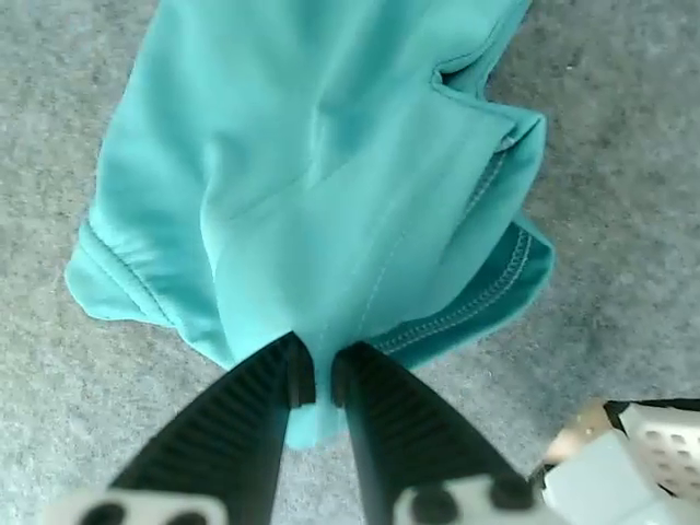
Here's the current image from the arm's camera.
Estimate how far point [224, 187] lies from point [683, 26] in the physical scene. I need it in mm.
approximately 189 mm
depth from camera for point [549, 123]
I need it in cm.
approximately 20.6 cm
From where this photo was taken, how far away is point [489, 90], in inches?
approximately 8.1 in
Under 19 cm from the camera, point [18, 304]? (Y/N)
N
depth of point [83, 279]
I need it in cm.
approximately 22.7 cm
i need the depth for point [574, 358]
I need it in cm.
approximately 23.0 cm
